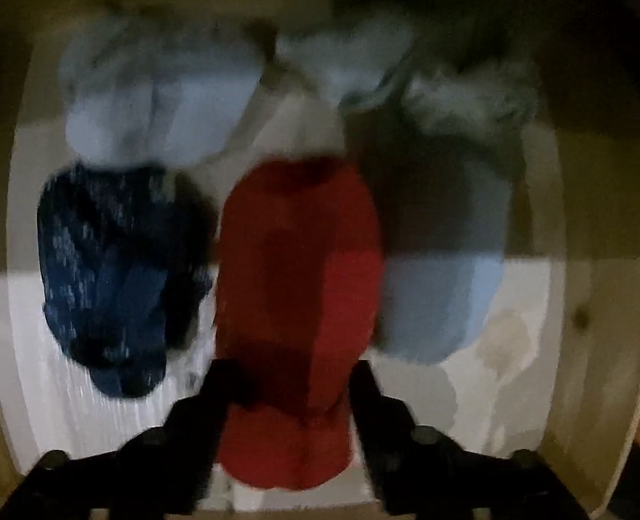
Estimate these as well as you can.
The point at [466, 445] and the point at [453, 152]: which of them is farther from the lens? Probably the point at [466, 445].
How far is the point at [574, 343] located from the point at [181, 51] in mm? Roughly 223 mm in a straight line.
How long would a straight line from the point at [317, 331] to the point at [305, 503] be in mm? About 104 mm apart.
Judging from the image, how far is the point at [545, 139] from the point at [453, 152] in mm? Around 92 mm, point to point.
